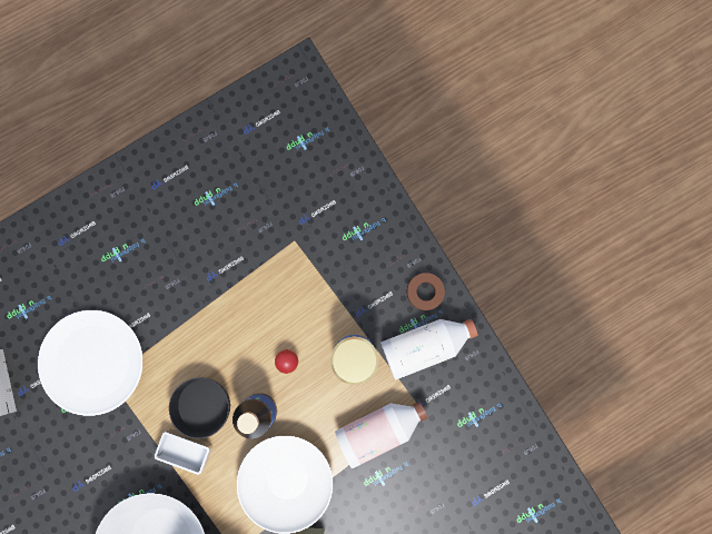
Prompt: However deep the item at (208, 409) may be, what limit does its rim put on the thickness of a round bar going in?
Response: 9.5 centimeters.

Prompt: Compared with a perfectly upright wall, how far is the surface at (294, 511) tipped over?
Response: 55°.

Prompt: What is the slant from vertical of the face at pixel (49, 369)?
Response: 69°.

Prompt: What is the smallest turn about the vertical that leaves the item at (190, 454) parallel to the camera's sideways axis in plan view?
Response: 20°.

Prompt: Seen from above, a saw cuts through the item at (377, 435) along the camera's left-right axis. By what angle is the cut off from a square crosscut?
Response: 63°.

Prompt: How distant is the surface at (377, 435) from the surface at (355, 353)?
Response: 14.4 centimeters.

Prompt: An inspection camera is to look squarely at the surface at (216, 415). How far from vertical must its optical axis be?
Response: 0°.

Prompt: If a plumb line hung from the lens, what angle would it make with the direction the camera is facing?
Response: 4°.

